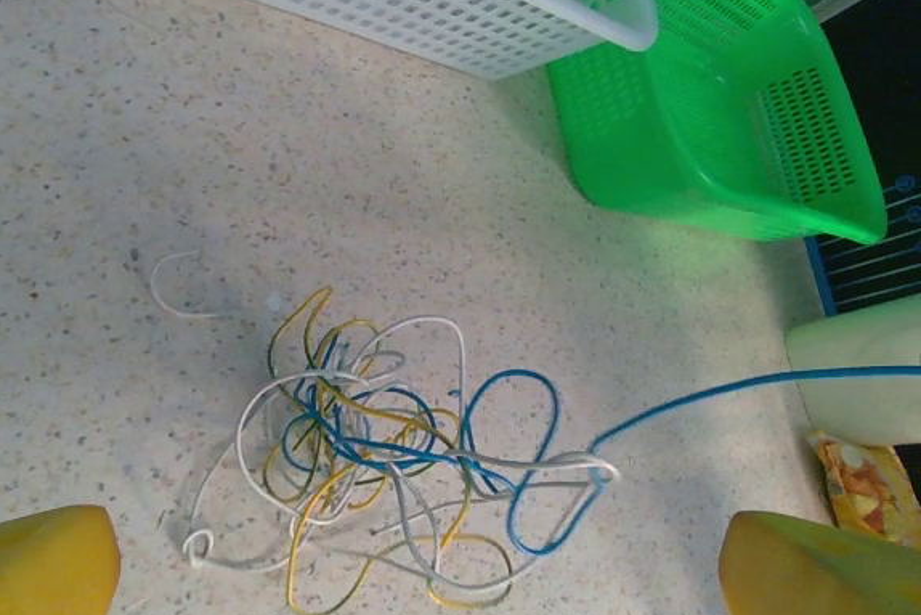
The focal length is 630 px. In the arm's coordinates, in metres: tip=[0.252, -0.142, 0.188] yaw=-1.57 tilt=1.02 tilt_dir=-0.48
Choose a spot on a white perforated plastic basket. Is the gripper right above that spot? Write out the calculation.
White perforated plastic basket: at (488, 2)
Spot straight below the gripper: (124, 552)
Gap right in the image ≈ 0.112 m
Gap up in the image ≈ 0.266 m
Image right, in the arm's axes = (cos(yaw), sin(yaw)) = (cos(-1.57), sin(-1.57)) = (0.001, -1.000)
Image up, in the arm's axes = (-sin(yaw), cos(yaw)) = (1.000, 0.001)
Move = gap right * image right + gap up * image up = 0.112 * (0.001, -1.000) + 0.266 * (1.000, 0.001) = (0.266, -0.112) m
New position = tip + move = (0.252, -0.142) + (0.266, -0.112) = (0.518, -0.254) m
Length of the move = sqrt(0.266^2 + (-0.112)^2) = 0.289 m
Lined up (within 0.02 m)? 0.289 >= 0.02, so no
